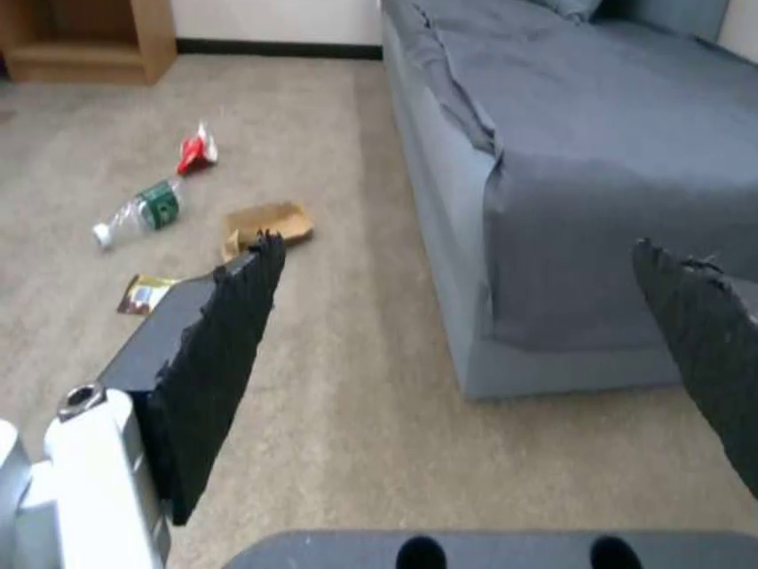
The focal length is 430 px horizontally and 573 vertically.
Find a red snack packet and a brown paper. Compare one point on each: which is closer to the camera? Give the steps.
Red snack packet: pixel (200, 154), depth ~ 106.6 cm
Brown paper: pixel (285, 217), depth ~ 88.9 cm
Comparison: 88.9 < 106.6
Answer: brown paper
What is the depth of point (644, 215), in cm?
50.2
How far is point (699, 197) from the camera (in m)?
0.512
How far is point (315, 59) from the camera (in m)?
1.830
